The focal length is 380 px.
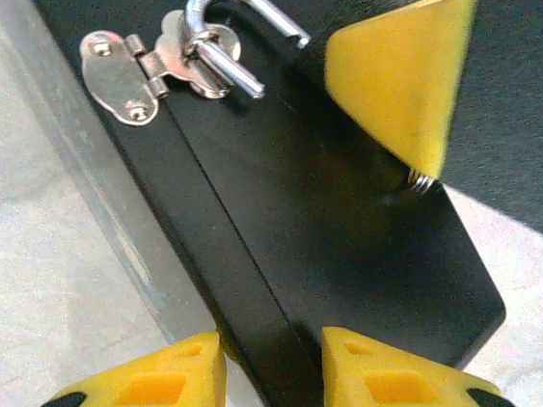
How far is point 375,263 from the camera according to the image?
107 millimetres

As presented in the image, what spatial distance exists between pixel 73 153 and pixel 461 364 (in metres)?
0.24

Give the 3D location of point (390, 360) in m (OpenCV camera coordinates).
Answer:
(0.023, 0.031, 0.073)

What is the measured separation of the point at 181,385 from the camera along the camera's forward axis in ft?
0.22

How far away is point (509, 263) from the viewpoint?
1.244ft

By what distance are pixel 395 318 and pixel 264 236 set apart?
46 mm

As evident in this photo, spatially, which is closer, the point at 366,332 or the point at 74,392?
the point at 74,392

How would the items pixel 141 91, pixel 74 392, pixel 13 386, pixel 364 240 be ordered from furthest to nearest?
1. pixel 13 386
2. pixel 364 240
3. pixel 141 91
4. pixel 74 392

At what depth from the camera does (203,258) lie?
0.08 meters

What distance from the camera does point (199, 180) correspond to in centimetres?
8.6

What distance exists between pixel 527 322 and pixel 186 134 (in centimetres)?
42.1

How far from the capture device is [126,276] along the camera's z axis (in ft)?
0.80

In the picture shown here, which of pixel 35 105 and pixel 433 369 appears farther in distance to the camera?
pixel 35 105

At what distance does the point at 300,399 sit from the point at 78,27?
9.7 centimetres

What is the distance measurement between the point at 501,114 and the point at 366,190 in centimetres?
4.9

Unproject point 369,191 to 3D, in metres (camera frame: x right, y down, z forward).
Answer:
(0.029, -0.003, 0.110)

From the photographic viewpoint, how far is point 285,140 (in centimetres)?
10.0

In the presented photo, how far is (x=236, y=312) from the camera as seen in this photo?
3.31 inches

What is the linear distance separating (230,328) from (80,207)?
0.19 m

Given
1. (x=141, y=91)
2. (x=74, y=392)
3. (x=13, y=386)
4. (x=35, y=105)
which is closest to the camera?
(x=74, y=392)

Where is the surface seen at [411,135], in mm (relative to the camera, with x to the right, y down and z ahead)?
(27, -13, 73)

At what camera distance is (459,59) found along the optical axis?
0.203 feet
